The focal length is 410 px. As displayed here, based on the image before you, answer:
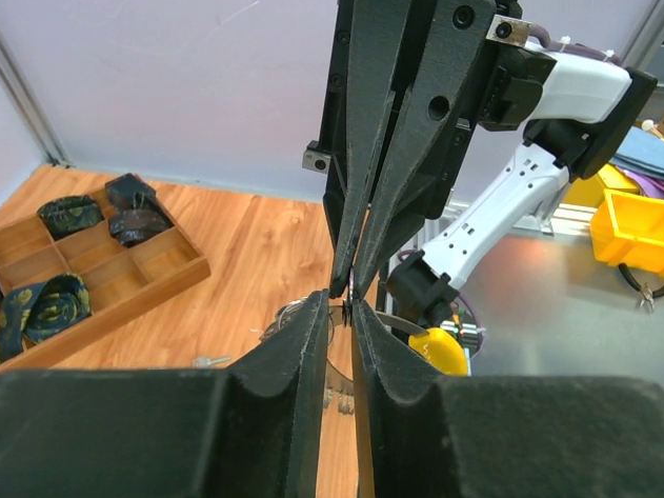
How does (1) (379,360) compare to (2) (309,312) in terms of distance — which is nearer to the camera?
(1) (379,360)

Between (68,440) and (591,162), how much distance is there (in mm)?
546

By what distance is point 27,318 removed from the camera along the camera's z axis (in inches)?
21.38

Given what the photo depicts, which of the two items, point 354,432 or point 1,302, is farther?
point 1,302

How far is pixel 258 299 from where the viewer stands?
65.8 cm

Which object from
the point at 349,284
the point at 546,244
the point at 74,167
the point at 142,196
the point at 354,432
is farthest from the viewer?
the point at 74,167

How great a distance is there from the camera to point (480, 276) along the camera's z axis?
2.331ft

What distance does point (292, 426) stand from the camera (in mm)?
62

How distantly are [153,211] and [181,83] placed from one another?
0.236 metres

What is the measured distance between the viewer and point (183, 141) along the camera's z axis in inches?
32.31

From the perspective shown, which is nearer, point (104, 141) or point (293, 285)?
point (293, 285)

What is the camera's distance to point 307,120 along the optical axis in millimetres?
750

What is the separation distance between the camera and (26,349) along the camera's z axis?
1.776 ft

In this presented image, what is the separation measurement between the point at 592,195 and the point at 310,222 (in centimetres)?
74.1

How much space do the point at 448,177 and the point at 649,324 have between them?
67.5 centimetres

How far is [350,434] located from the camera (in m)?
0.530

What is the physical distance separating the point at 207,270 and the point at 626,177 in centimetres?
110.2

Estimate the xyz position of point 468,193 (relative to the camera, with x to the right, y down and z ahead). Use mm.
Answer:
(277, -113, 827)

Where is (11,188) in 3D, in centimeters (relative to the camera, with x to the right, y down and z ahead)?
(-62.2, -11.6, 79.8)

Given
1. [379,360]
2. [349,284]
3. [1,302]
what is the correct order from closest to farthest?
[379,360], [349,284], [1,302]

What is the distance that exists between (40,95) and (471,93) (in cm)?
88.8

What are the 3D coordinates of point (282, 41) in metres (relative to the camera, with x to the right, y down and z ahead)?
(-0.078, -0.329, 0.652)

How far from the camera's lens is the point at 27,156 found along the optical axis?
82.7cm
